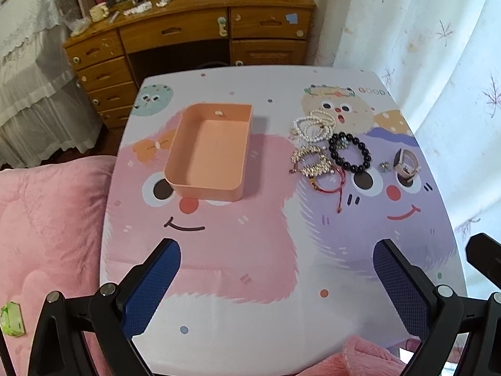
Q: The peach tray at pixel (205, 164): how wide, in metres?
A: 0.136 metres
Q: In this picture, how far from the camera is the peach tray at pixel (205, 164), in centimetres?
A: 39.5 centimetres
